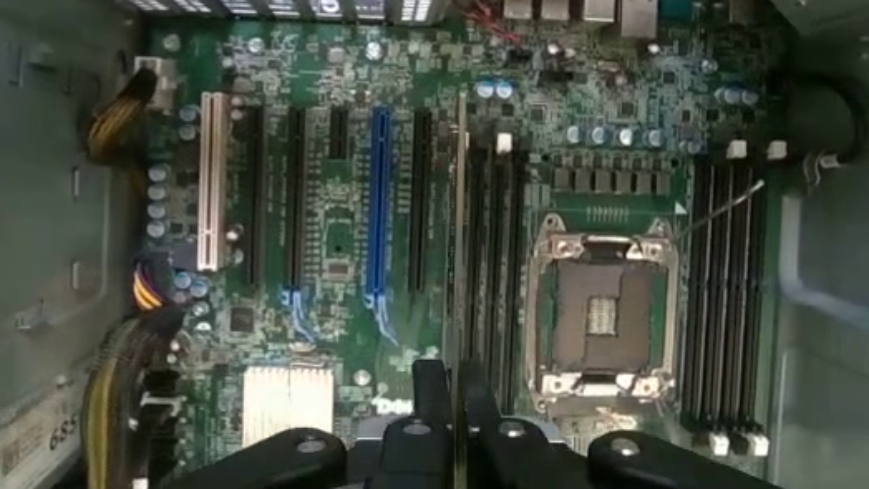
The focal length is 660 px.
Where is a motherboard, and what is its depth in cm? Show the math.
Position in the image: (377, 198)
Endpoints: (146, 232), (766, 227)
Size in pixels = sqrt((766 - 146)^2 + (232 - 227)^2) = 620 px
Real size: about 31.1 cm
Distance = focal length * real size / size in pixels = 660 * 31.1 / 620 = 33.1 cm
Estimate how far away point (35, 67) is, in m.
0.233
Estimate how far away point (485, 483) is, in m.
0.102
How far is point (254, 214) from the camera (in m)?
0.319
